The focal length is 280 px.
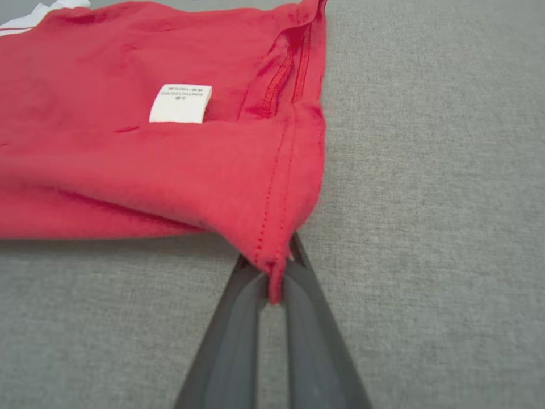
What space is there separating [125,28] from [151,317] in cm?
24.6

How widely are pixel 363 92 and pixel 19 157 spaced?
196mm

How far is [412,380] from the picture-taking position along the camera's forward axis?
9.7 centimetres

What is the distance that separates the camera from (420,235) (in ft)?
0.406

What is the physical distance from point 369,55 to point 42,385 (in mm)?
259

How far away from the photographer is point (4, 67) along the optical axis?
0.214m

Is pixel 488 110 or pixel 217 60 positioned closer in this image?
pixel 488 110

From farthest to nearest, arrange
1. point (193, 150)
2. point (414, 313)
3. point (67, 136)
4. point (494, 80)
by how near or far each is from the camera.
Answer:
point (494, 80)
point (67, 136)
point (193, 150)
point (414, 313)

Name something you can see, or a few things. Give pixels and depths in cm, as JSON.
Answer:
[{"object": "label", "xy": [181, 104], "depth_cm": 15.0}]

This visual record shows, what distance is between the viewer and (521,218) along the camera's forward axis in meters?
0.126

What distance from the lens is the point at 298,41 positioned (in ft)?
0.666

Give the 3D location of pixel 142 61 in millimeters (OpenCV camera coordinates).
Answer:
(-94, -104, 197)

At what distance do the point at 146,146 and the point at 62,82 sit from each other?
0.368ft

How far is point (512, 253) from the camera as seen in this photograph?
0.387ft

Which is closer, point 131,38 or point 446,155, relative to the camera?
point 446,155

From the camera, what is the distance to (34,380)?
0.105 meters

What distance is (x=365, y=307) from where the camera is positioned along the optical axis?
0.359ft

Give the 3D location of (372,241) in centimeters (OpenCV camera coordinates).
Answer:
(4.3, 1.6, 12.3)
